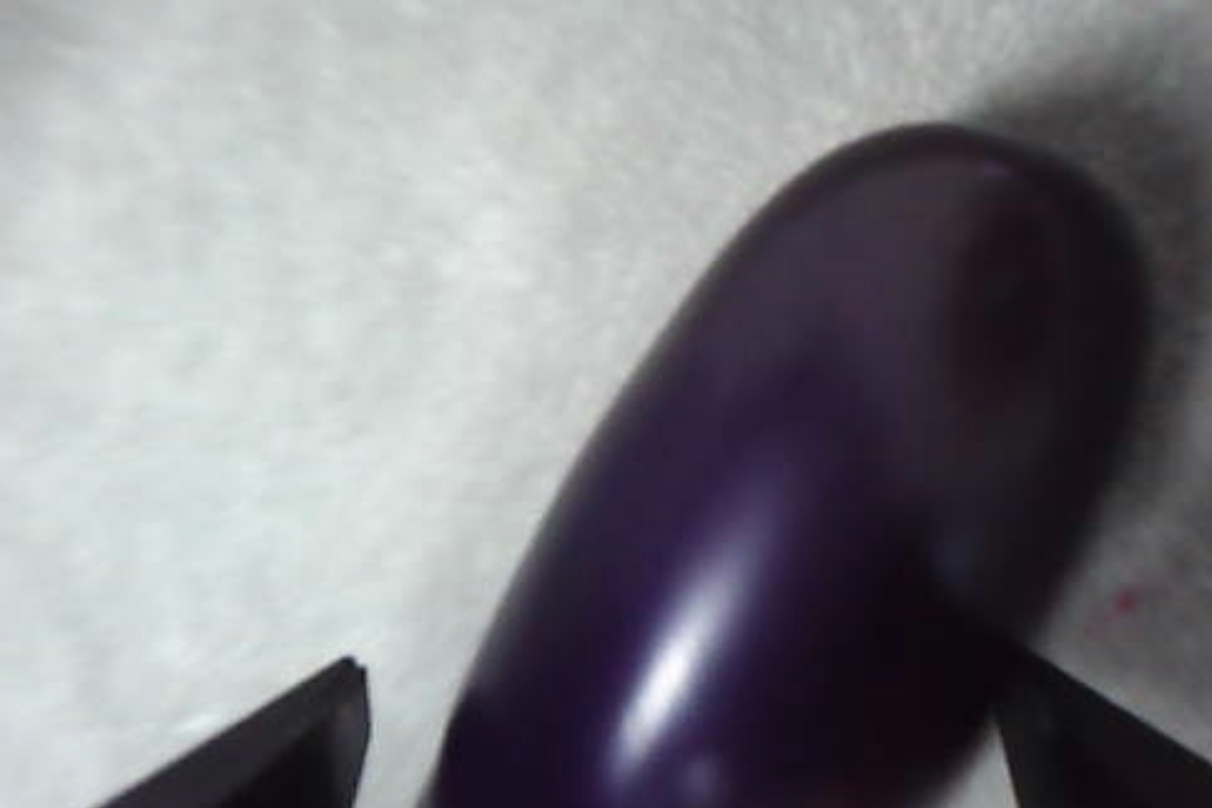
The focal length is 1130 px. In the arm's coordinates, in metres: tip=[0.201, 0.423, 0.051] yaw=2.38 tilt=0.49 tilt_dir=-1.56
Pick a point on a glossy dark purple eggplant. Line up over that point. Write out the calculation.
Glossy dark purple eggplant: at (786, 623)
Where the gripper would land: (691, 689)
Offset right in the picture: about 0.016 m
Offset up in the picture: about 0.012 m
Picture right, in the arm's axes = (cos(yaw), sin(yaw)) = (cos(2.38), sin(2.38)) = (-0.724, 0.690)
Picture up, in the arm's axes = (-sin(yaw), cos(yaw)) = (-0.690, -0.724)
Move = offset right * picture right + offset up * picture up = 0.016 * (-0.724, 0.690) + 0.012 * (-0.690, -0.724) = (-0.020, 0.002) m
Target = tip + move = (0.201, 0.423) + (-0.020, 0.002) = (0.181, 0.425) m
Distance to move = sqrt((-0.020)^2 + 0.002^2) = 0.02010 m
Lined up before the move (within 0.02 m)? 0.02010 >= 0.02, so no
